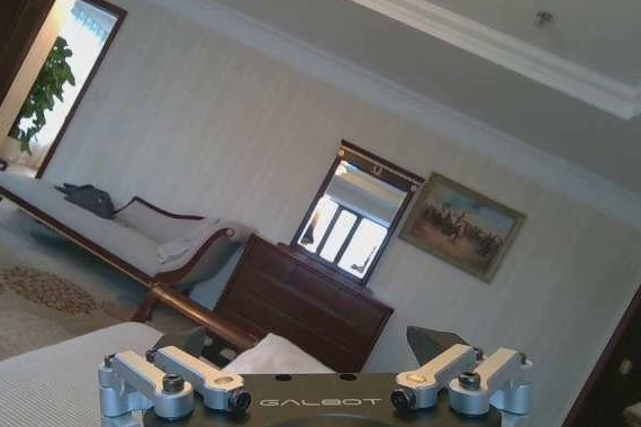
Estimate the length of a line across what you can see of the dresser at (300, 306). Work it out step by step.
Actual size ≈ 113.1 cm
Endpoints: (235, 271), (373, 346)
Size in the image = √((373 - 235)² + (346 - 271)²) = 157 px
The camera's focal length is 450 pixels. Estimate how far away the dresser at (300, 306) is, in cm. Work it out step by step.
Depth = focal length × actual size / size in the image = 450 × 113.1 / 157 = 324.2 cm
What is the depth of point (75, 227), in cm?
318.7
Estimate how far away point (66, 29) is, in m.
4.140
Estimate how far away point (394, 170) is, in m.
3.589
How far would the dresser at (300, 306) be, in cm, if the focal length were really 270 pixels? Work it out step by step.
Depth = focal length × actual size / size in the image = 270 × 113.1 / 157 = 194.5 cm
